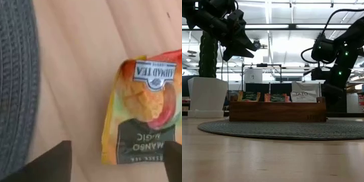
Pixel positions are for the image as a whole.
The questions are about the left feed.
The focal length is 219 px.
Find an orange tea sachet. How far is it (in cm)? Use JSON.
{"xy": [150, 105], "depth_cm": 13.4}
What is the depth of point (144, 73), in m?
0.13
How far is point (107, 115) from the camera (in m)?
0.13
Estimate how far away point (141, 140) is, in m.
0.14
